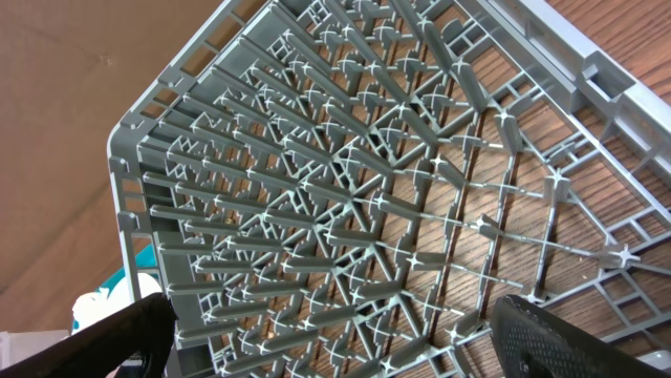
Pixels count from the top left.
Q1. How far must you still advance to be level with the grey dishwasher rack at (346, 189)?
A. 0.12m
B. 0.55m
C. 0.26m
A1. C. 0.26m

